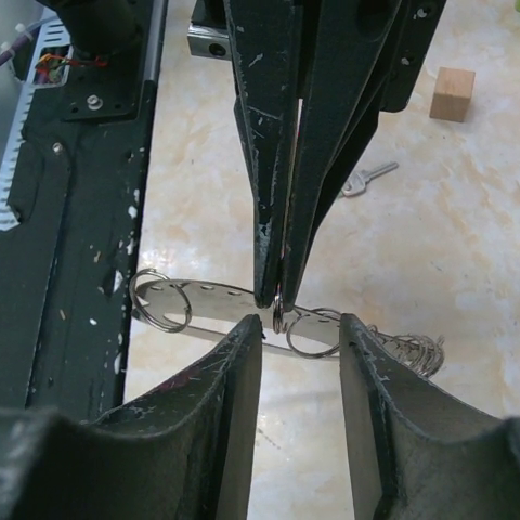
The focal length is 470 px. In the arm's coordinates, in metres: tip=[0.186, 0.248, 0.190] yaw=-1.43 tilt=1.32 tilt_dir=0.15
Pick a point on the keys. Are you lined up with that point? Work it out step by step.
Keys: at (368, 177)
Spot straight below the gripper: (317, 413)
Error right in the picture ≈ 0.043 m
Error up in the picture ≈ 0.185 m
Picture right, in the arm's axes = (cos(yaw), sin(yaw)) = (cos(-1.43), sin(-1.43)) = (0.140, -0.990)
Picture up, in the arm's axes = (-sin(yaw), cos(yaw)) = (0.990, 0.140)
Move = error right × picture right + error up × picture up = 0.043 × (0.140, -0.990) + 0.185 × (0.990, 0.140) = (0.189, -0.017) m
New position = tip + move = (0.186, 0.248) + (0.189, -0.017) = (0.375, 0.231) m
Distance to move = √(0.189² + (-0.017)²) = 0.190 m
Lined up (within 0.02 m)? 0.190 ≥ 0.02, so no
